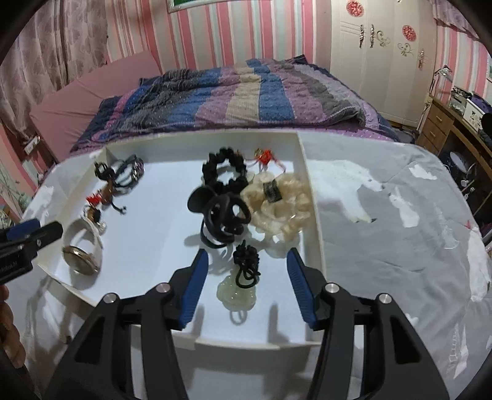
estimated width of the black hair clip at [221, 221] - 3.9 cm.
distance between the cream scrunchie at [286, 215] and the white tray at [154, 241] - 13.9 cm.
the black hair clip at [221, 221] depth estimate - 15.4 cm.
